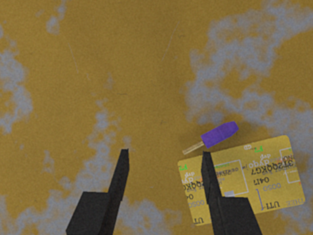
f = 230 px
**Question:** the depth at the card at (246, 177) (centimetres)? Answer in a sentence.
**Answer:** Seen from the camera, the card at (246, 177) lies at a depth of 17.8 centimetres.

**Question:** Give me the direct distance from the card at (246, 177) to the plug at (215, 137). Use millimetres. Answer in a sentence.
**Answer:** The plug at (215, 137) lies at a distance from the card at (246, 177) of about 42 millimetres.

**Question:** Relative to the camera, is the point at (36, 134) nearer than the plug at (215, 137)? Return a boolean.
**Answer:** False

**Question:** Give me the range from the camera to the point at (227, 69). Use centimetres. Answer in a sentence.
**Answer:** The distance from the camera to the point at (227, 69) is 17.5 centimetres.

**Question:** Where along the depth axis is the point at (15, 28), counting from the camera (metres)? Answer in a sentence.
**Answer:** The depth of the point at (15, 28) is 0.195 metres.

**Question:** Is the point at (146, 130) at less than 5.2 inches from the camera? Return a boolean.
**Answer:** False

